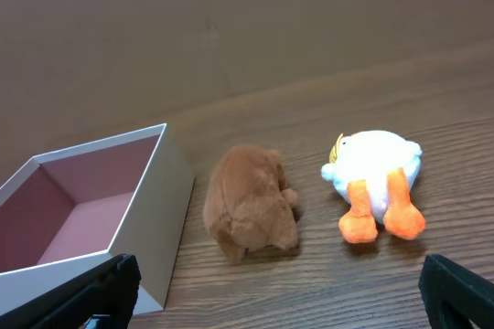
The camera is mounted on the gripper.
Prompt: Should the end effector go left or right so it's aligned with the white duck plush located at <372, 168>?
Response: right

Prompt: Is the fingertip distance to the brown plush located at <248, 217> shorter than 7.9 cm? True or false?
Response: false

Prompt: What's the remaining forward stroke to the white duck plush located at <372, 168>?
Response: 16.5 cm

